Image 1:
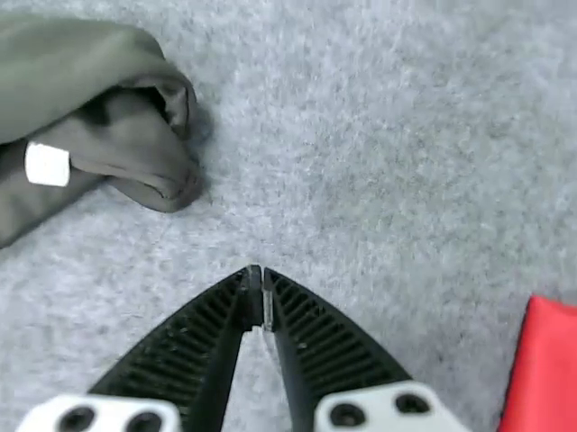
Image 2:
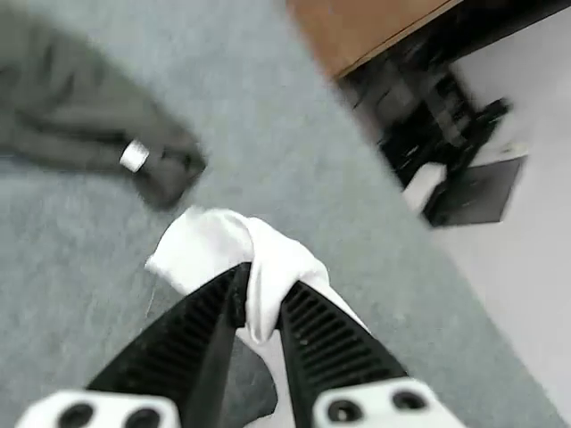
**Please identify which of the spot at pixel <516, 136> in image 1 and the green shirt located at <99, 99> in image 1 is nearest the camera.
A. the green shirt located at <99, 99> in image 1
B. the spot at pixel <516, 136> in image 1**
A

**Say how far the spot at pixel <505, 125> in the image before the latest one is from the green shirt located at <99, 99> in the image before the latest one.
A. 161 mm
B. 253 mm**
A

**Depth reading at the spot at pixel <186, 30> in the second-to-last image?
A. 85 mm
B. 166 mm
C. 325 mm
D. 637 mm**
B

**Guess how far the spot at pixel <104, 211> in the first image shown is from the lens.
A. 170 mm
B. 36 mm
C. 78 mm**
A

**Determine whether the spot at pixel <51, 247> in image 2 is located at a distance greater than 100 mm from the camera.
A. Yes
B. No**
A

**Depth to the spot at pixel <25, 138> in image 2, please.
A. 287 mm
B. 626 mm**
A

